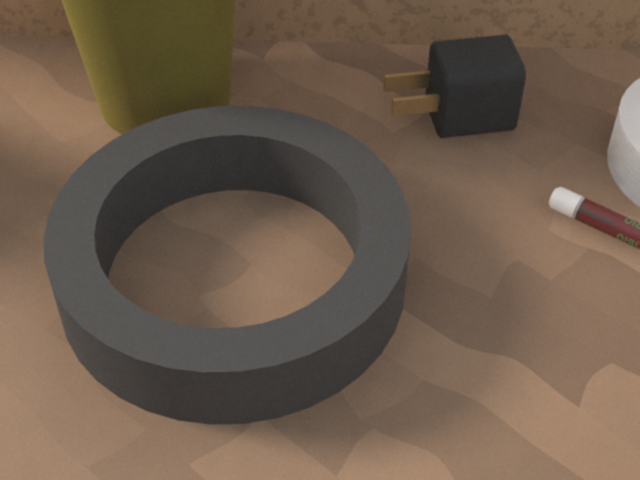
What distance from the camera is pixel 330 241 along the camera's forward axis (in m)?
0.325

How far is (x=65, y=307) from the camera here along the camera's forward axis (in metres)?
0.276

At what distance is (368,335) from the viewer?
0.280 m

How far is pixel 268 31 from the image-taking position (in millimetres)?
393

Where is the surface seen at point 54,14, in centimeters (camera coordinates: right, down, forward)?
(-10.0, -8.5, 39.1)

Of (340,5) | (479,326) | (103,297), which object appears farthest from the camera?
(340,5)

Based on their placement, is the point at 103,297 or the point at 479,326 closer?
the point at 103,297

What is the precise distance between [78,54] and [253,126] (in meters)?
0.101

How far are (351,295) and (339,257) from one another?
4.3 cm

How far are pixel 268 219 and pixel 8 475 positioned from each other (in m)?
0.112

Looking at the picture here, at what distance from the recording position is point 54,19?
392mm

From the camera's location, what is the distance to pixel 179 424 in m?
0.279

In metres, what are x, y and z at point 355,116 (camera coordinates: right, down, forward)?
(0.013, -0.043, 0.366)

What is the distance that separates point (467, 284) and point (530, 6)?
0.406ft

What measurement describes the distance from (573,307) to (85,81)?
0.192 metres

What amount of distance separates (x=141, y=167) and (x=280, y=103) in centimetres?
7.3

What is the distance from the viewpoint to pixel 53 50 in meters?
0.392

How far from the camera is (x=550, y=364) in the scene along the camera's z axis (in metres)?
0.293

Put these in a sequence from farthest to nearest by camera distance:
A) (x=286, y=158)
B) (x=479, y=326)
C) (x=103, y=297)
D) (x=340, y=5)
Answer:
(x=340, y=5) → (x=286, y=158) → (x=479, y=326) → (x=103, y=297)

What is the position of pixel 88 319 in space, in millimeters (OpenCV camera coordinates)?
(-61, 21, 273)

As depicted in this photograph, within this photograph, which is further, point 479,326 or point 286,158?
point 286,158

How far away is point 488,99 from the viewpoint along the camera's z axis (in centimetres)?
34.5

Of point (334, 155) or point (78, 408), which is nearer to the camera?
point (78, 408)
